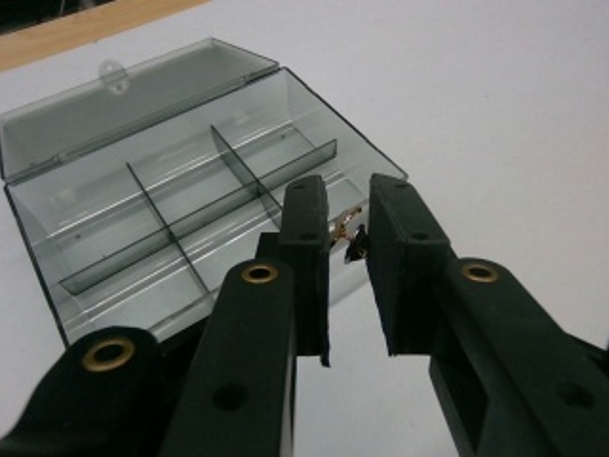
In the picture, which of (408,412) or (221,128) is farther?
(221,128)

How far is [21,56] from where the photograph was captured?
0.397 metres

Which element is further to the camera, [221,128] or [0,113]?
[0,113]

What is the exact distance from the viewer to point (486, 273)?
7.7 cm

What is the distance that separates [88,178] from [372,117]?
0.668ft

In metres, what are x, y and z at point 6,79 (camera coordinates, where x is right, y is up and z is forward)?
(-0.250, 0.126, 0.354)

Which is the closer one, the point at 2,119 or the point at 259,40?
the point at 2,119

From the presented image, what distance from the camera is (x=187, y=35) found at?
0.388m

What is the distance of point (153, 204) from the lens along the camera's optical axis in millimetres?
253

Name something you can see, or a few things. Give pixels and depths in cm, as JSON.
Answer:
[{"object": "box", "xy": [172, 219], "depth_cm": 26.3}]

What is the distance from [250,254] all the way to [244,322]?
0.185 metres

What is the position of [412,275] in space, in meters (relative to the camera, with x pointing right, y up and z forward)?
(0.021, -0.009, 0.082)

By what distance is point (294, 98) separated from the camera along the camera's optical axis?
28.8 centimetres

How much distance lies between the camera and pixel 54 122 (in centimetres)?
31.1

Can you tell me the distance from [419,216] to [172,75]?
320mm

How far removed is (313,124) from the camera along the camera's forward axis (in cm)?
28.4

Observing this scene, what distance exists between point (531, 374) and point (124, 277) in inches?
8.96

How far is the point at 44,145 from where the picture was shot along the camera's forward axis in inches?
11.67
